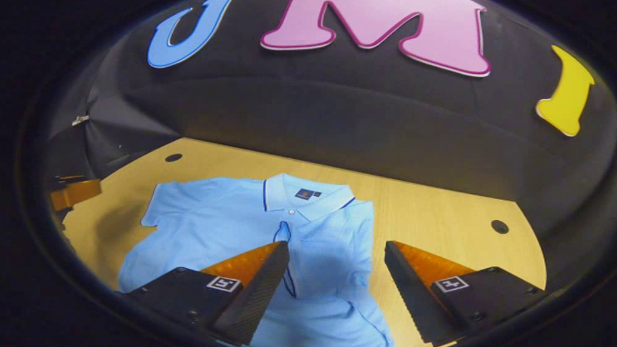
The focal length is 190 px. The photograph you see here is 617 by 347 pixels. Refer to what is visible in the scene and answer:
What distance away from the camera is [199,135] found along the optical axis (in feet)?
1.820

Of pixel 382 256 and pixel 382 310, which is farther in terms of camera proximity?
pixel 382 256

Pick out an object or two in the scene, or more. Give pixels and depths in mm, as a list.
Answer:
- shirt (206,231): 266 mm
- folded sleeve (323,262): 237 mm

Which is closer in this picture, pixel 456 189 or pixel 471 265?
pixel 471 265

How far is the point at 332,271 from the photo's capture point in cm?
22.5

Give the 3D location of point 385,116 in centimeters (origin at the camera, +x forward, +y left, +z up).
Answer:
(30.5, -13.7, 12.0)

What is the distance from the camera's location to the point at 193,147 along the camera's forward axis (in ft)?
1.736

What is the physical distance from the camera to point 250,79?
33.0 centimetres

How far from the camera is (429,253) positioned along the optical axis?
0.100m

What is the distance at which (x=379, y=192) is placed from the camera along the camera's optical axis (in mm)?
387

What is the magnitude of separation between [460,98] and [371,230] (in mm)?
312

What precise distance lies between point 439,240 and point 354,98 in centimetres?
34.0

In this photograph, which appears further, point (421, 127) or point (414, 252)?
point (421, 127)

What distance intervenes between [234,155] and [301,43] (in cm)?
37.5

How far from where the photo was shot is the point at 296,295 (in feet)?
0.624

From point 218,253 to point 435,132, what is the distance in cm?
44.8

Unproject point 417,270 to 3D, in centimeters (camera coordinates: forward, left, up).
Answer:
(8.2, -6.3, -6.7)

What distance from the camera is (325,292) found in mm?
194
